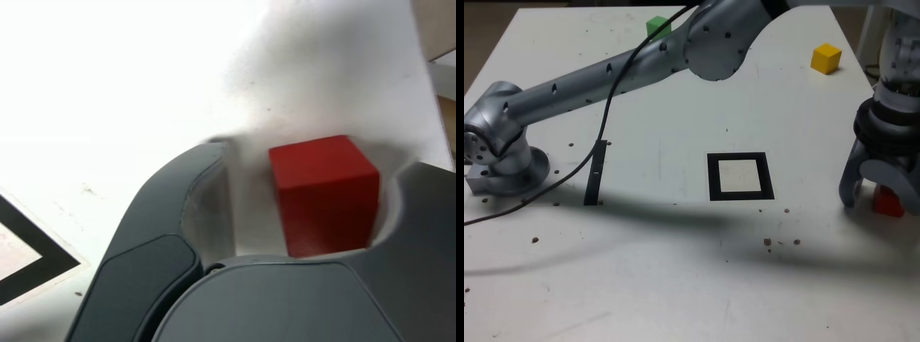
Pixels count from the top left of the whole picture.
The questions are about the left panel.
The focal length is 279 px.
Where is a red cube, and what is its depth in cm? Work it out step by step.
Pixel: (324, 193)
Endpoints: (278, 204), (380, 186)
Size in pixels = sqrt((380 - 278)^2 + (204 - 186)^2) = 104 px
Real size: about 4.0 cm
Distance from the camera = focal length * real size / size in pixels = 279 * 4.0 / 104 = 10.7 cm
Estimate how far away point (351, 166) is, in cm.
11.4
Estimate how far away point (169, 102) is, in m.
0.137
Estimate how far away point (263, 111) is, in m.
0.137
